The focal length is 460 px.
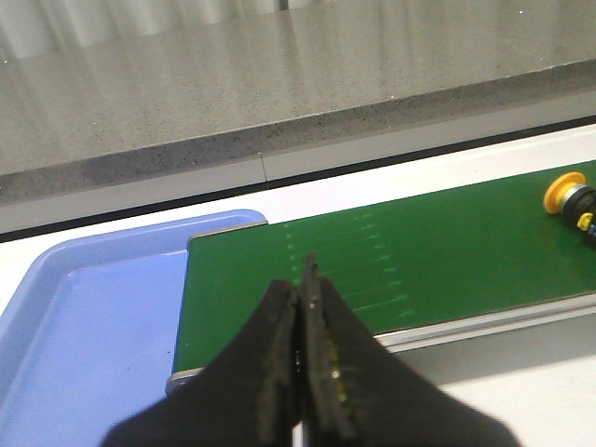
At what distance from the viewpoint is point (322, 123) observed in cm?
57.5

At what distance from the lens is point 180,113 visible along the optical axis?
64.4cm

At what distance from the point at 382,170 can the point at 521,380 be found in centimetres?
32.9

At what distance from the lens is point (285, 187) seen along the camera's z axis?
620mm

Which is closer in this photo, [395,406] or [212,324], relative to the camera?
[395,406]

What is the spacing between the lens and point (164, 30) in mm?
1131

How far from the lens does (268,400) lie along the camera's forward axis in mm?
64

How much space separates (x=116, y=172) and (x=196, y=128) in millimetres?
113

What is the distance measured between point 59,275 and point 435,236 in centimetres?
41.2

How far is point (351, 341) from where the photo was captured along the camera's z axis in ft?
0.26

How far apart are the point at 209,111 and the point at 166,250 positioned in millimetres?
211

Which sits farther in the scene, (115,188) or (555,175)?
(115,188)

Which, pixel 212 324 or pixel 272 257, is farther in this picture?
pixel 272 257

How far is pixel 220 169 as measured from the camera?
60.0 centimetres

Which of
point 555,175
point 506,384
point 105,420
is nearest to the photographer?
point 506,384

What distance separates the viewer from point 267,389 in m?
0.07

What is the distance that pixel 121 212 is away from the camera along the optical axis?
0.62m

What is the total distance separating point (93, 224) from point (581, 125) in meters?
0.68

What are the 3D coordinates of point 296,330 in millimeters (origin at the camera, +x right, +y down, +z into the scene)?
(0, 27, 98)

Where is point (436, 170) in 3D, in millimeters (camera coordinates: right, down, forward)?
(180, -42, 598)

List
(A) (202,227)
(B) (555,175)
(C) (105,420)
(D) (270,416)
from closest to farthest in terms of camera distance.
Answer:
(D) (270,416)
(C) (105,420)
(B) (555,175)
(A) (202,227)

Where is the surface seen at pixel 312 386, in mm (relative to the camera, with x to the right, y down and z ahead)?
(2, 31, 77)

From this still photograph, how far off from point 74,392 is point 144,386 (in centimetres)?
6.2
